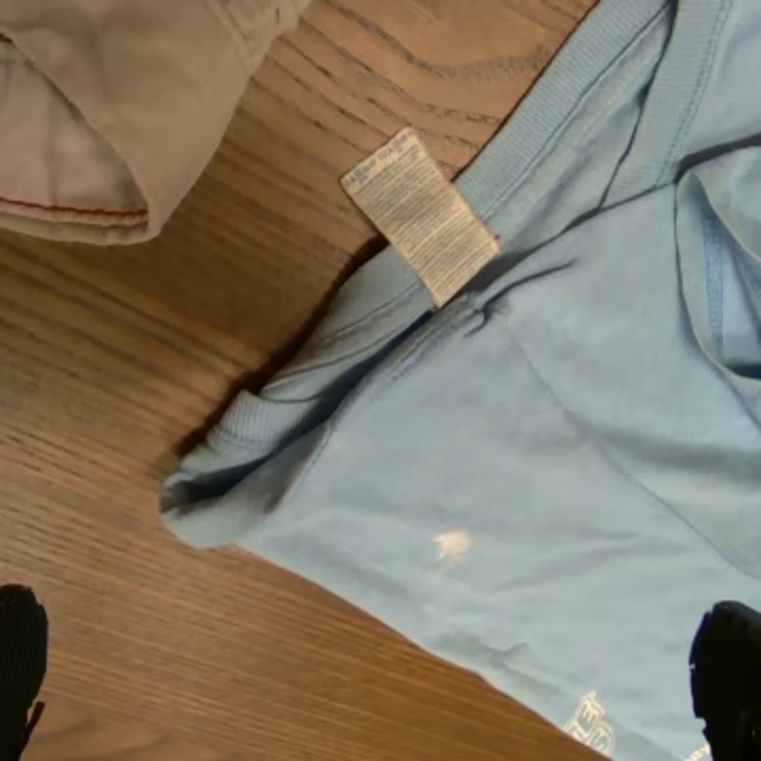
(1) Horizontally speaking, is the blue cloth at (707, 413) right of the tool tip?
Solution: yep
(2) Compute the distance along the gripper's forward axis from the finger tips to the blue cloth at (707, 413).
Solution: 15.2cm
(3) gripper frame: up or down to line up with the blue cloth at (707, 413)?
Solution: down
